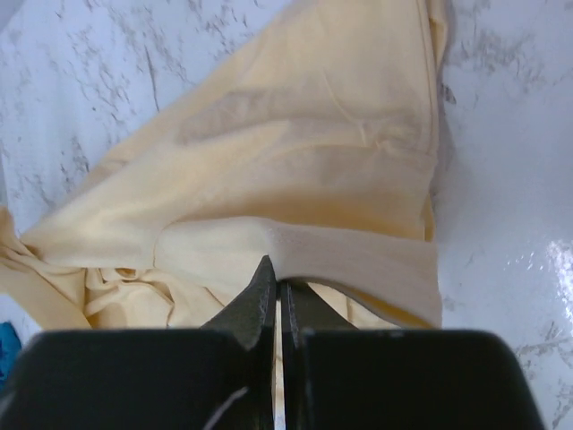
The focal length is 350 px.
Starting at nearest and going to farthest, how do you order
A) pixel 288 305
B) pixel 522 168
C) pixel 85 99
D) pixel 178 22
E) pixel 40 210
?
pixel 288 305 → pixel 522 168 → pixel 178 22 → pixel 85 99 → pixel 40 210

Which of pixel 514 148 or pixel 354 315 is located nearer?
pixel 514 148

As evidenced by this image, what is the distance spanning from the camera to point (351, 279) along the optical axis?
0.132 m

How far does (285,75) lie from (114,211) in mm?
180

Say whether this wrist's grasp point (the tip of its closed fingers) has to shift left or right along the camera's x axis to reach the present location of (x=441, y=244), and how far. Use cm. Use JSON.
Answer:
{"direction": "right", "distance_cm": 9.3}

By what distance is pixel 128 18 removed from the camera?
0.353 metres

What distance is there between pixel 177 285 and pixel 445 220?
0.744ft

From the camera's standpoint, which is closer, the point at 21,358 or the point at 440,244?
the point at 21,358

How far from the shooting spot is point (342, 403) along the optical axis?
0.030 m

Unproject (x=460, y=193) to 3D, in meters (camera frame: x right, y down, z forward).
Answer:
(0.099, -0.012, 0.196)

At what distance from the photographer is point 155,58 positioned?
1.090ft

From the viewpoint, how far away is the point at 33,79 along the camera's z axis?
466 millimetres

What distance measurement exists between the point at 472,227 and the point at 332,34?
14.8 cm

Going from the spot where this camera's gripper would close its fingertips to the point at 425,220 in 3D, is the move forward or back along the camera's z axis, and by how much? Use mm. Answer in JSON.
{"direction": "forward", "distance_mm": 48}

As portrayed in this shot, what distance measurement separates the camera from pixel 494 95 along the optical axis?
0.609 ft

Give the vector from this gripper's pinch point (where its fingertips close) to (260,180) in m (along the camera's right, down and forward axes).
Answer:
(-0.014, -0.044, 0.082)

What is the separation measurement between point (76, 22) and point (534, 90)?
0.465 m

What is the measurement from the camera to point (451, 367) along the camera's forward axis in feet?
0.103

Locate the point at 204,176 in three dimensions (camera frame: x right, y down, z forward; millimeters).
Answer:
(-60, -30, 261)

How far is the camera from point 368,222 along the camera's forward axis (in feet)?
0.634

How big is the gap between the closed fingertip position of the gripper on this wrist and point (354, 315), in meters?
0.095

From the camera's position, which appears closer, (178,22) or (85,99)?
(178,22)

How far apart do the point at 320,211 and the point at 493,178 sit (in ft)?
0.313

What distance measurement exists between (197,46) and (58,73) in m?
0.245

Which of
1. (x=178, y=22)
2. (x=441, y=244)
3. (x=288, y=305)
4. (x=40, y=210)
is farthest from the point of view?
(x=40, y=210)

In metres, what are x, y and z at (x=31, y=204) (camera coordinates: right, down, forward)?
(-0.351, -0.015, 0.480)

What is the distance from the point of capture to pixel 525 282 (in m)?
0.181
